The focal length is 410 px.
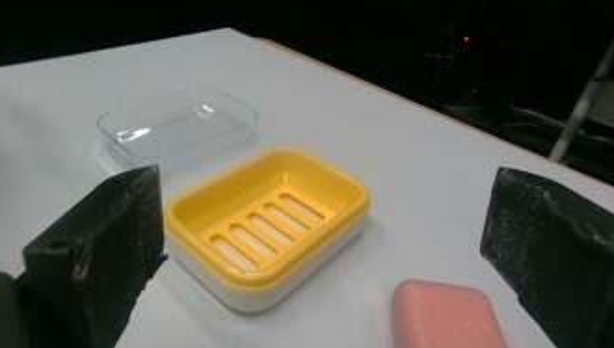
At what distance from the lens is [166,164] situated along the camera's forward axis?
355 millimetres

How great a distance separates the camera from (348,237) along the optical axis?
283 mm

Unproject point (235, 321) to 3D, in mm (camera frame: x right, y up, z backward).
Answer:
(-42, -86, -236)

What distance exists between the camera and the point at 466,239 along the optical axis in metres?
0.32

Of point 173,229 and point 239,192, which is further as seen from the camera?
point 239,192

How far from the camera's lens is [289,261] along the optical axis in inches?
9.12

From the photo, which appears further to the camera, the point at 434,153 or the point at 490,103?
the point at 490,103

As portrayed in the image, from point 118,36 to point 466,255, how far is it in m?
0.97

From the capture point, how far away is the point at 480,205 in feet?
1.17

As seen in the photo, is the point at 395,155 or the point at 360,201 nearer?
the point at 360,201

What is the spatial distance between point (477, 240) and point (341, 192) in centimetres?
11.1

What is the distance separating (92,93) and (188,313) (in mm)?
331

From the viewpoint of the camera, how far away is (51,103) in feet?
1.38

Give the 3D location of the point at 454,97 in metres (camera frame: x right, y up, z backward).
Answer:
(0.684, 0.355, -1.920)

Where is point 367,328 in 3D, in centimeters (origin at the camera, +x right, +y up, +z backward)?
(3.5, -9.2, -24.3)

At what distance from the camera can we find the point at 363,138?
0.43 metres

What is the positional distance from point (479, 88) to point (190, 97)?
168.6cm

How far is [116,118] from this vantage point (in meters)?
0.40

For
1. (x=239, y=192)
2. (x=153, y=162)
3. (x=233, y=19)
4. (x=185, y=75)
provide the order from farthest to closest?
1. (x=233, y=19)
2. (x=185, y=75)
3. (x=153, y=162)
4. (x=239, y=192)

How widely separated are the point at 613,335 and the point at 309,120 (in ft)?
1.31

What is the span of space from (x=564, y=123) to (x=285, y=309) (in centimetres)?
180.7

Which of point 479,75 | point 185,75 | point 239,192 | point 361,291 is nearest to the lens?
point 361,291

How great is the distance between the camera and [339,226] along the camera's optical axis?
26.5 cm
